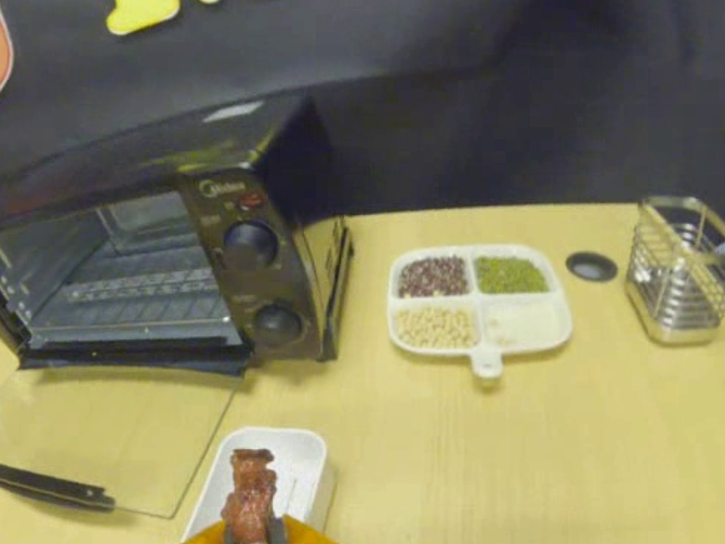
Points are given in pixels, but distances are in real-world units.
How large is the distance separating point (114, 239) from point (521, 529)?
0.571m

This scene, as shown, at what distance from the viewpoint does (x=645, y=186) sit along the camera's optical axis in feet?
2.124

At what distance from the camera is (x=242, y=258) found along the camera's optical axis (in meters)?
0.293

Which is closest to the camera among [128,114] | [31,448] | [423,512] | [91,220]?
[423,512]

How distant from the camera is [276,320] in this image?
1.074 ft

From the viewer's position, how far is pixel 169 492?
27.9 centimetres

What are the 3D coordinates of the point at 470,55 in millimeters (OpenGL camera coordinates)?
(161, 336, -570)

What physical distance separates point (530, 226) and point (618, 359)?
0.234 metres

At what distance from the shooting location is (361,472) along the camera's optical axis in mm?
288

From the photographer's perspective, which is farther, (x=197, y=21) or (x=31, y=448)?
(x=197, y=21)

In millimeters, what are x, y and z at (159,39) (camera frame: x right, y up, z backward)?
(-262, 401, -566)

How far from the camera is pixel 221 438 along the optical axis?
12.72 inches

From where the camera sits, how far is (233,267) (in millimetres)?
302

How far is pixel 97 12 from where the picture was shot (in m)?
0.529

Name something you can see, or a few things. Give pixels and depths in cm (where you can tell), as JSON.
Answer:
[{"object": "wire utensil holder", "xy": [681, 273]}, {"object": "small white dish", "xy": [294, 460], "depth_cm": 27.0}, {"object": "black toaster oven", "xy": [157, 257], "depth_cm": 49.3}, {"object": "small dark disc", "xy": [590, 269], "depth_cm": 45.0}]

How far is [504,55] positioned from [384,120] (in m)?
0.208

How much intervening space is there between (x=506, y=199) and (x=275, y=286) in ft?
1.559

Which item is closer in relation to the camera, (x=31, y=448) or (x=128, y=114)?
(x=31, y=448)
